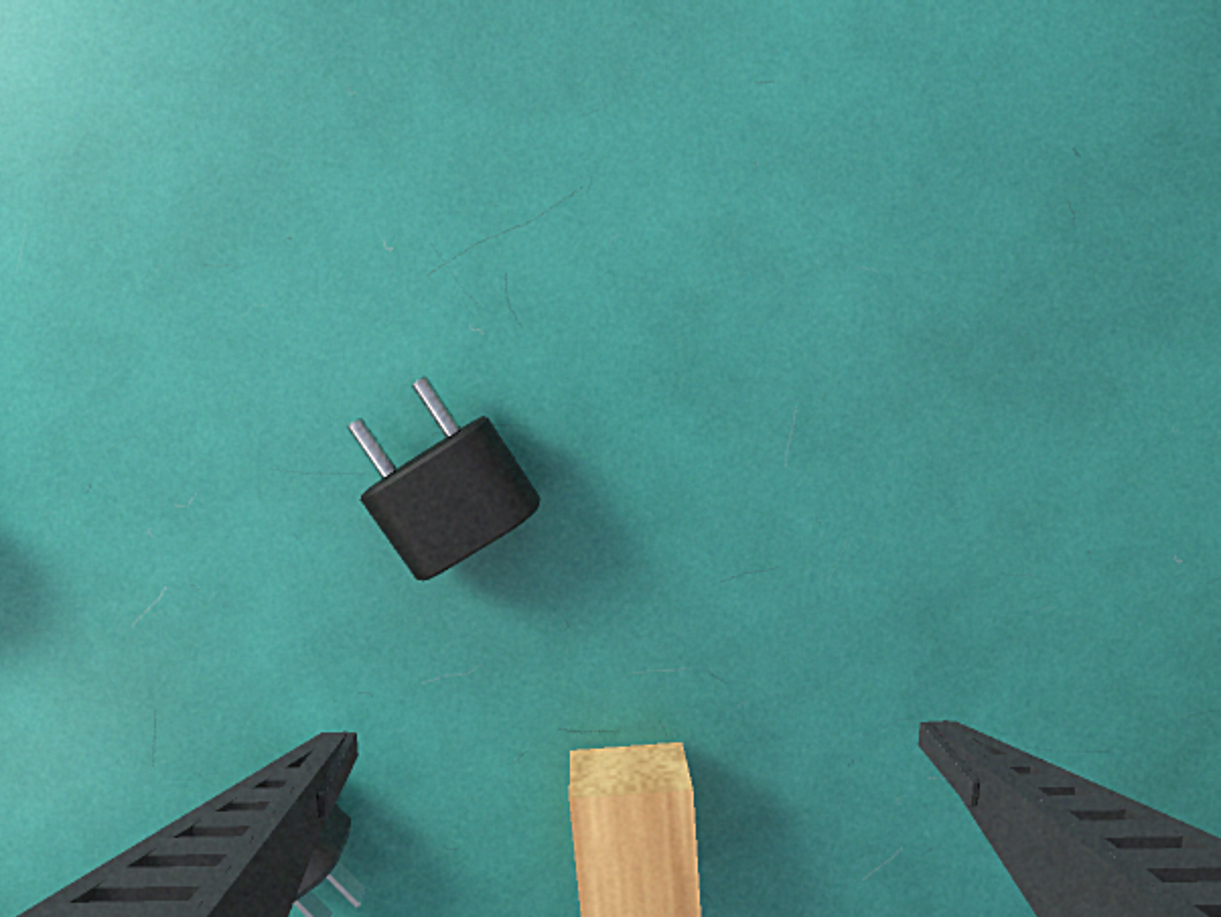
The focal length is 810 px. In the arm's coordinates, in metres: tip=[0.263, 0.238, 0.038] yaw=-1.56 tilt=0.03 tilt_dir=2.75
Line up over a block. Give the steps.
Block: pixel (633, 836)
Going straight down, the gripper lands at: (615, 571)
Error right in the image: about 0.003 m
Error up in the image: about -0.065 m
Image right, in the arm's axes = (cos(yaw), sin(yaw)) = (cos(-1.56), sin(-1.56)) = (0.011, -1.000)
Image up, in the arm's axes = (-sin(yaw), cos(yaw)) = (1.000, 0.011)
Move = error right * image right + error up * image up = 0.003 * (0.011, -1.000) + (-0.065) * (1.000, 0.011) = (-0.065, -0.004) m
Goal = tip + move = (0.263, 0.238) + (-0.065, -0.004) = (0.198, 0.234) m
Distance to move = sqrt((-0.065)^2 + (-0.004)^2) = 0.065 m
Lined up to begin with (within 0.02 m)? 0.065 >= 0.02, so no
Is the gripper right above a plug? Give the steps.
Plug: pixel (447, 491)
Going straight down, the gripper lands at: (615, 571)
Error right in the image: about -0.040 m
Error up in the image: about 0.027 m
Image right, in the arm's axes = (cos(yaw), sin(yaw)) = (cos(-1.56), sin(-1.56)) = (0.011, -1.000)
Image up, in the arm's axes = (-sin(yaw), cos(yaw)) = (1.000, 0.011)
Move = error right * image right + error up * image up = -0.040 * (0.011, -1.000) + 0.027 * (1.000, 0.011) = (0.027, 0.040) m
Goal = tip + move = (0.263, 0.238) + (0.027, 0.040) = (0.290, 0.278) m
Distance to move = sqrt(0.027^2 + 0.040^2) = 0.048 m
Lined up (within 0.02 m)? 0.048 >= 0.02, so no
